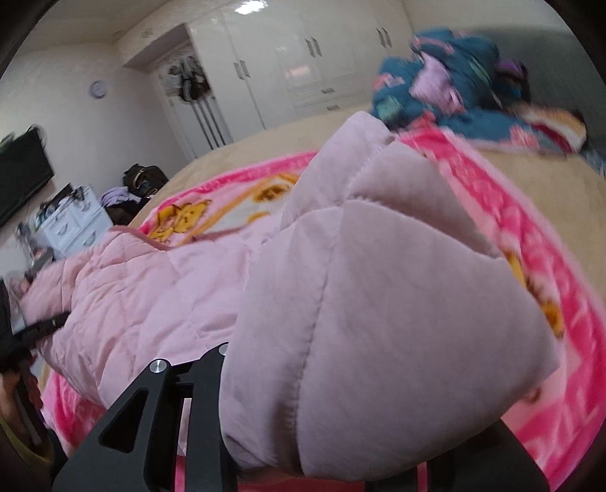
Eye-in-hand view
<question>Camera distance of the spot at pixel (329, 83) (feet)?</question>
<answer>About 6.7 ft.</answer>
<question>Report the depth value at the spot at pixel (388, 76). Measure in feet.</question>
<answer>About 2.5 ft.</answer>
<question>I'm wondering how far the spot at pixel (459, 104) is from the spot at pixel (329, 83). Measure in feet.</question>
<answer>About 6.3 ft.</answer>
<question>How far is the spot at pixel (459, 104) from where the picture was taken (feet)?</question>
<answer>About 1.9 ft.</answer>
